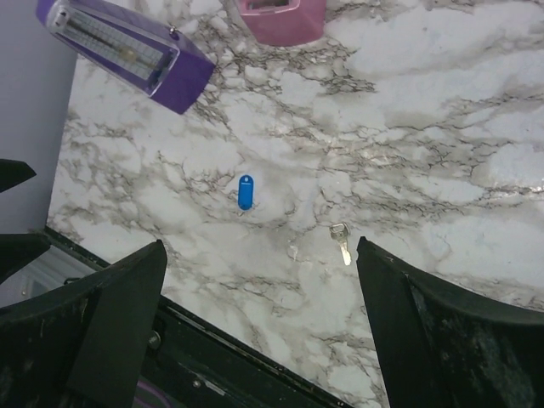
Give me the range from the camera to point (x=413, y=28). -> ~37.5 cm
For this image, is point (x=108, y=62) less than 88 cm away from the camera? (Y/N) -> Y
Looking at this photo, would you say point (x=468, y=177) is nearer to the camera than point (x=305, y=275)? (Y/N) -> Y
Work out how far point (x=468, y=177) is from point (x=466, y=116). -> ~6.6 cm
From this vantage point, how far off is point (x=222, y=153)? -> ~48.7 cm
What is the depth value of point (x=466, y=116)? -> ~35.6 cm
